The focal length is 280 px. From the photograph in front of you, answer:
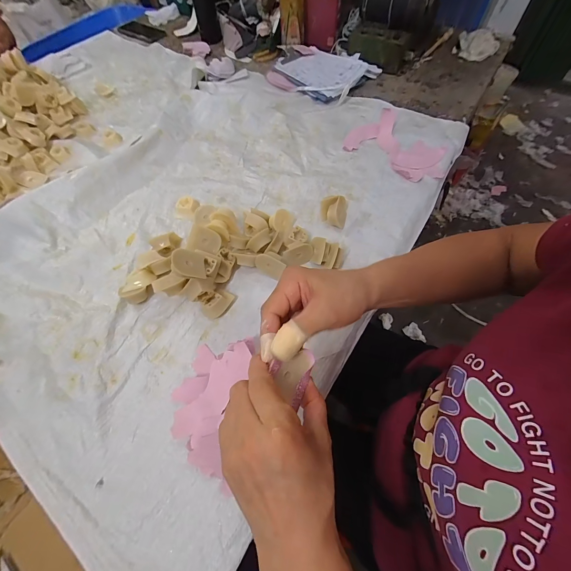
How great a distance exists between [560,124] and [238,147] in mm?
2198

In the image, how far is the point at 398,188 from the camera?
0.54 m

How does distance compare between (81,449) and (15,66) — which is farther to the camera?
(15,66)

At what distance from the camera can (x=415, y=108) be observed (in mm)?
663

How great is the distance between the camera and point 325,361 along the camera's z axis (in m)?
0.39

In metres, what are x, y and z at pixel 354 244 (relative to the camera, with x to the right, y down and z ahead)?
(0.119, -0.071, 0.480)

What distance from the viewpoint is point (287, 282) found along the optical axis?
24.9 centimetres

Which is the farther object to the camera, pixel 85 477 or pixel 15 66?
pixel 15 66

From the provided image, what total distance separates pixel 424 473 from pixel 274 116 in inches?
27.53

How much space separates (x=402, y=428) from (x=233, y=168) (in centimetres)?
55.5

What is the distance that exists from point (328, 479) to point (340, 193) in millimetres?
476

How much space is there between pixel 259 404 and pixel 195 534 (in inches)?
9.07

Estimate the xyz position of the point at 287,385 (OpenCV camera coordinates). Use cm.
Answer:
(0.1, 8.7, 24.1)

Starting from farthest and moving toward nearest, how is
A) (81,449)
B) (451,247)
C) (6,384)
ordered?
1. (6,384)
2. (81,449)
3. (451,247)

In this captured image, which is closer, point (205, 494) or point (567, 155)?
point (205, 494)

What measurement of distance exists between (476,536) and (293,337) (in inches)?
6.70

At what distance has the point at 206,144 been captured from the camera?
24.27 inches

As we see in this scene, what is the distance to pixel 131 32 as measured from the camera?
0.91 m

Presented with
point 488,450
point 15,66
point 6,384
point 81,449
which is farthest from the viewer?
point 15,66

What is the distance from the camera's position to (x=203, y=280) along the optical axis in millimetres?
393

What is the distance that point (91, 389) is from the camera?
14.66 inches

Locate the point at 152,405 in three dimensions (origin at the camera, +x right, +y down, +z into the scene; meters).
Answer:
(-0.179, 0.162, 0.373)

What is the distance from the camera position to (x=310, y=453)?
191mm
